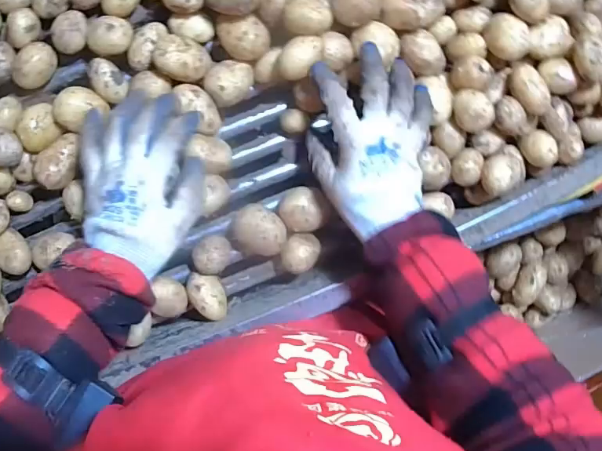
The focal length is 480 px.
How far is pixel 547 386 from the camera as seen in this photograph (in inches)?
11.89

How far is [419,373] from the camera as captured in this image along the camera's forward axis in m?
0.379

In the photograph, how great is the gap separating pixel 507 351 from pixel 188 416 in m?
0.233

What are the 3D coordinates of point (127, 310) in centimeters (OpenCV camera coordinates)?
(-13.6, 6.8, 35.9)

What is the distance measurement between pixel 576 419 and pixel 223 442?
242 millimetres

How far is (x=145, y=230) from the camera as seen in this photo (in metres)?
0.377

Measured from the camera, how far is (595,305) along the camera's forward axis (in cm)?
75.0

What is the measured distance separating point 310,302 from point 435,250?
0.482 ft

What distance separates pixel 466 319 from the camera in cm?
35.8

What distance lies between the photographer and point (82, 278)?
342mm

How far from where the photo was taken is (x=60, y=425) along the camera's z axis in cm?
31.6

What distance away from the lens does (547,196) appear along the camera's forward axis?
506 mm

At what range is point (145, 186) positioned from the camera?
1.225ft

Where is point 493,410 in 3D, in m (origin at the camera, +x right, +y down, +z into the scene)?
(0.140, 0.134, 0.311)

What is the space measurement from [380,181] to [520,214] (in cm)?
19.8

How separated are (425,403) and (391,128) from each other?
0.243 m

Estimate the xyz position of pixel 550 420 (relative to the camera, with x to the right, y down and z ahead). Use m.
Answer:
(0.173, 0.134, 0.280)
